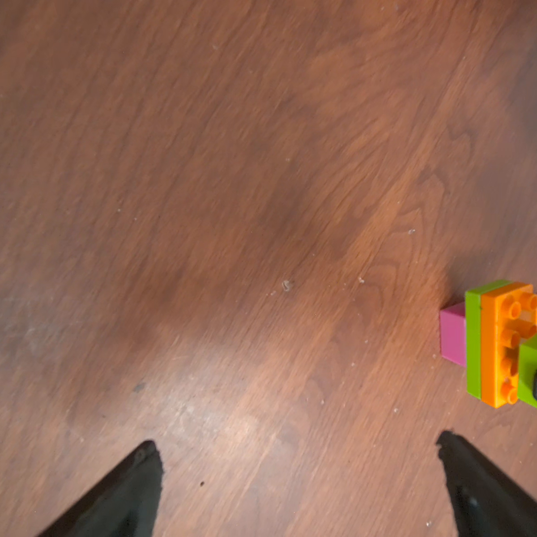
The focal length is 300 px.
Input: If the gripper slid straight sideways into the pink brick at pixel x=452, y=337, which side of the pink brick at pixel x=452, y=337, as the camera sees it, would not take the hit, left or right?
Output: right
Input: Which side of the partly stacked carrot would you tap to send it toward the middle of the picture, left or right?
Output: right
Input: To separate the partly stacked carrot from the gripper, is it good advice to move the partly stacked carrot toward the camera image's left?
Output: no
